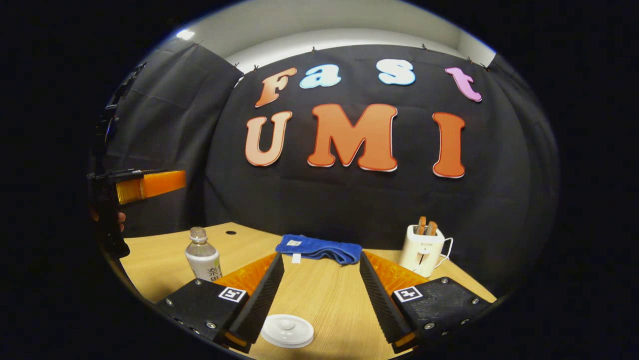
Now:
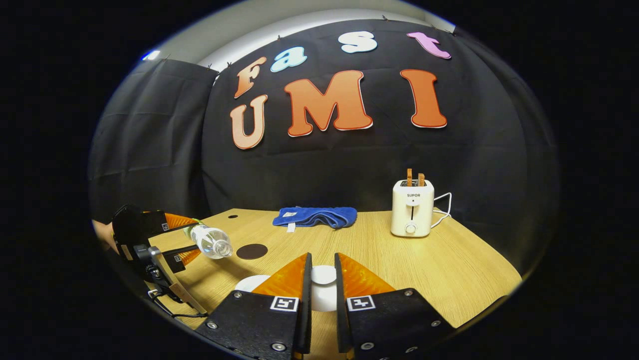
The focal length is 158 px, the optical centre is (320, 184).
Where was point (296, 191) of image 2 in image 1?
[303, 220]
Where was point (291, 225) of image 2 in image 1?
[297, 255]
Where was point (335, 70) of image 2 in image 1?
[368, 100]
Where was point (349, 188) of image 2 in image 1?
[359, 226]
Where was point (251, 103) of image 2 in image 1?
[273, 117]
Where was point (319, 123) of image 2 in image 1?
[342, 156]
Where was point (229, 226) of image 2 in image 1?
[227, 244]
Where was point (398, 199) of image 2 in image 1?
[411, 246]
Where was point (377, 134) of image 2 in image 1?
[397, 177]
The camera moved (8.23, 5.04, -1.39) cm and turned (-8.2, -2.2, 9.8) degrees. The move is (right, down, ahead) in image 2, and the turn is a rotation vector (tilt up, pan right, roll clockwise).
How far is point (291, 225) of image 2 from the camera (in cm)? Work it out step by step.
Match in image 1: (297, 255)
Lens distortion: too large to triangulate
Depth by eye ~ 56.4 cm
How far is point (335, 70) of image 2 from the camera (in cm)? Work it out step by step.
Match in image 1: (368, 100)
Lens distortion: too large to triangulate
Depth by eye ~ 48.5 cm
